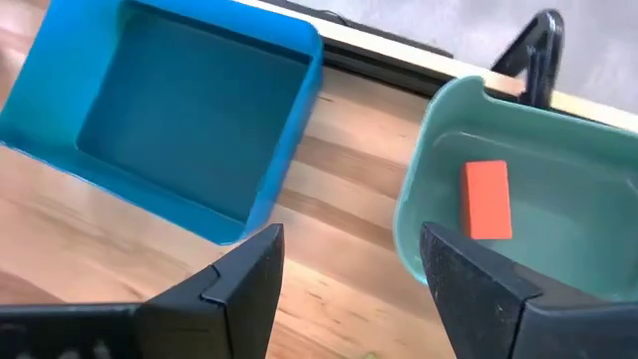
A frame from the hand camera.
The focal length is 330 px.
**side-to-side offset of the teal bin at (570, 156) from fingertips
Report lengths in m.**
Best guess: 0.201 m right.

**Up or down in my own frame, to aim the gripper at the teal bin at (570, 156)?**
Shift down.

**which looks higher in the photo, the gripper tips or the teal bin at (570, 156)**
In the photo, the teal bin at (570, 156) appears higher than the gripper tips.

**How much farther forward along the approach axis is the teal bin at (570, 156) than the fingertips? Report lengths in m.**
I'd say 0.170 m.

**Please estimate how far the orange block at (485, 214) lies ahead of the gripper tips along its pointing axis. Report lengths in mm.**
It's 131 mm.

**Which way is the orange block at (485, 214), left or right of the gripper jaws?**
For the orange block at (485, 214), it's right.

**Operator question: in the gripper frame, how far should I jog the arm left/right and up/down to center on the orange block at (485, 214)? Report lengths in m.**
Move 0.115 m right and 0.058 m down.

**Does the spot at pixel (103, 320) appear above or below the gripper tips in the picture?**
The spot at pixel (103, 320) appears below the gripper tips in the picture.

